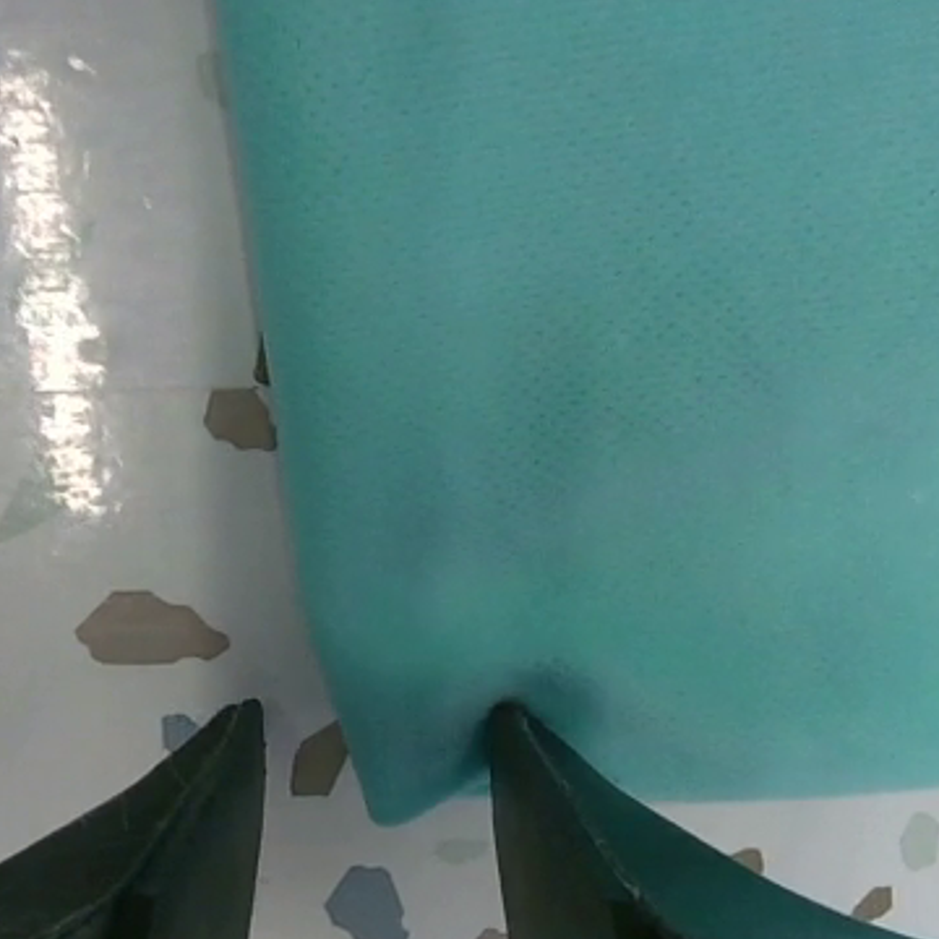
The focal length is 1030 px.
**Question:** What left-right shift would put the TCP in line with the teal cloth near (731,316)? Report lengths in millimeters. No need to be exact. Tell me briefly.
**Answer:** Probably 43 millimetres right.

**Question:** What advance is still needed to bring the fingertips level with the teal cloth near (731,316)? Report lengths in millimeters. No need to be exact. Tell me briefly.
**Answer:** Roughly 23 millimetres ahead of the tips.

